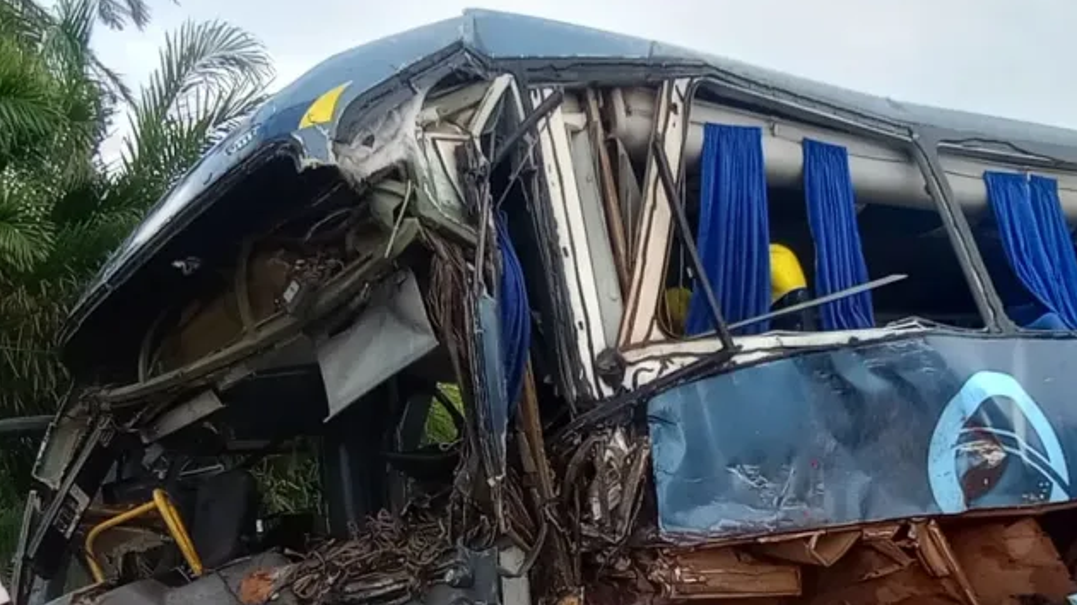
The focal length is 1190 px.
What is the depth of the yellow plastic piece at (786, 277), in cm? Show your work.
Edges: (772, 242), (776, 302)
Physical size ≈ 26.5 cm
Size in pixels = sqrt((776 - 772)^2 + (302 - 242)^2) = 60 px
Distance from the camera = focal length * physical size / size in pixels = 1190 * 26.5 / 60 = 525.6 cm
